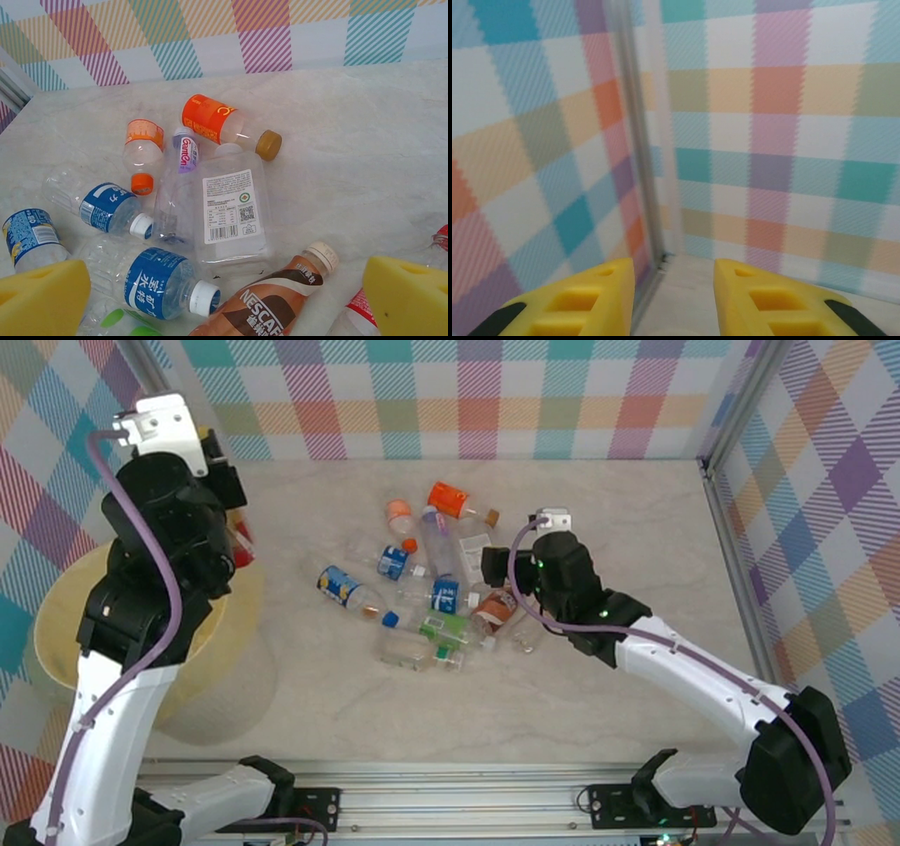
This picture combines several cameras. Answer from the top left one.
Input: How much does the wrist need to advance for the fingertips to be even with the orange-labelled bottle at (217, 120) (m)? Digits only.
Output: 0.307
Input: Tell me if the tool tip is pointed at the orange-labelled bottle at (217, 120) with no more than 0.027 metres of miss. (yes/no)
Output: no
Input: How far past the fingertips, in the pointing direction, is the white label at (231, 206) (m)? Digits only.
Output: 0.187
Input: aim check on the white label at (231, 206), tolerance 0.04 metres
(yes/no)
Output: no
